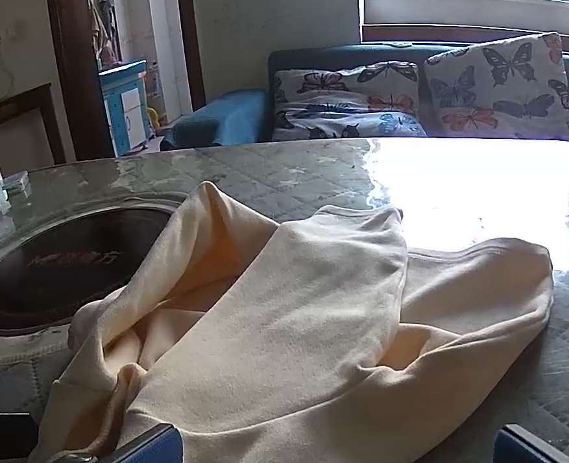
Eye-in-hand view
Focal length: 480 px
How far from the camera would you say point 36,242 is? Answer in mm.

~494 mm

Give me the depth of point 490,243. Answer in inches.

~12.1 in

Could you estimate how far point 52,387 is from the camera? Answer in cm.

~19.4 cm

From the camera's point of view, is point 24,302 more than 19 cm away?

Yes

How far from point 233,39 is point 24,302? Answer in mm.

~2048 mm

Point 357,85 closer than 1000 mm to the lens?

No

